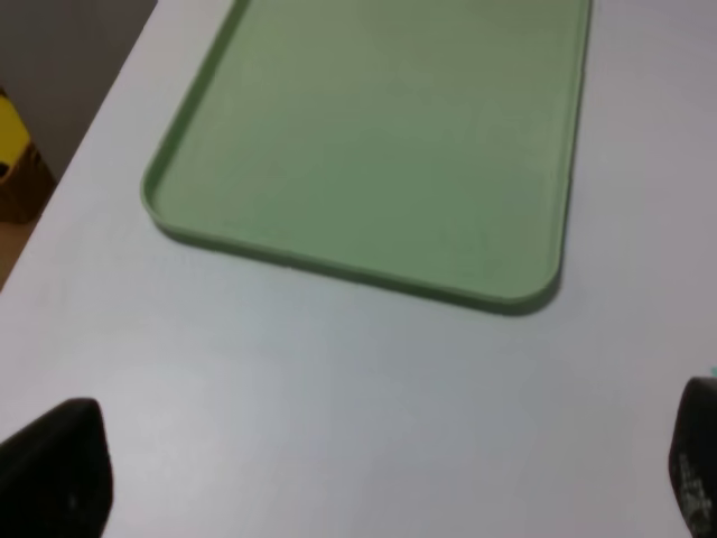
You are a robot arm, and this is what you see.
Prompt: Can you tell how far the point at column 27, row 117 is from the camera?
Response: Looks like 37.7 in.

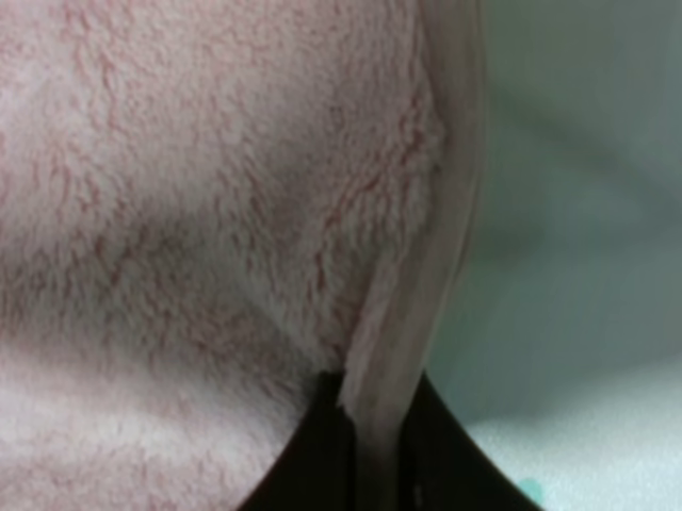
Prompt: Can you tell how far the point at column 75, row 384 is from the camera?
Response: Looks like 4.6 in.

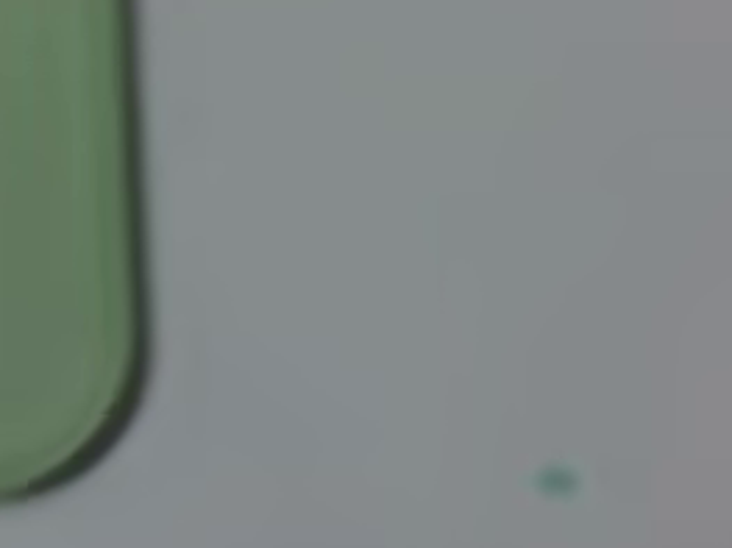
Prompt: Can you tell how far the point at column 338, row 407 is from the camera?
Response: Looks like 15.5 in.

